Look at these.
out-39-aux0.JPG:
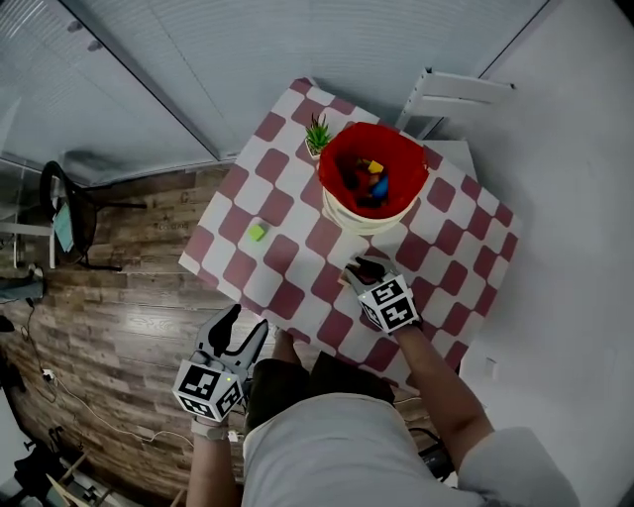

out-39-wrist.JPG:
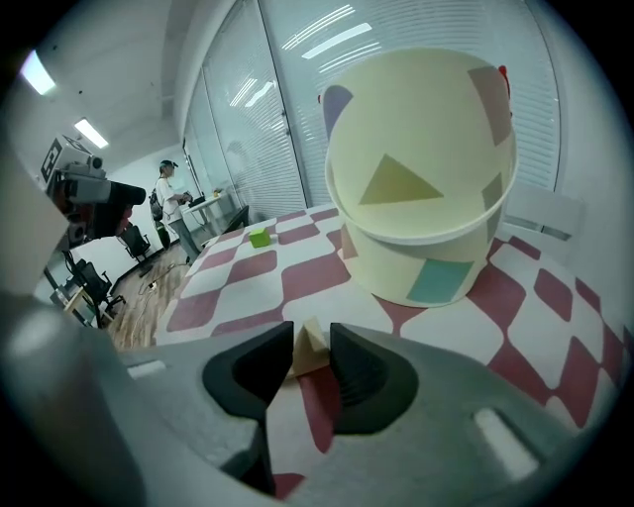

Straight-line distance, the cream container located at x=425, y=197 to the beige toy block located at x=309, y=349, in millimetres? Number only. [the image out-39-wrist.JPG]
136
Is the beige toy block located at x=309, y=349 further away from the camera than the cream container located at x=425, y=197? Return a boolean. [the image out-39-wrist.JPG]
True
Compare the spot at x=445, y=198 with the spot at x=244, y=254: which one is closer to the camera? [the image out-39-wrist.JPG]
spot at x=445, y=198
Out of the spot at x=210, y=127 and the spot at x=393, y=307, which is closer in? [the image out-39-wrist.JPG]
spot at x=393, y=307
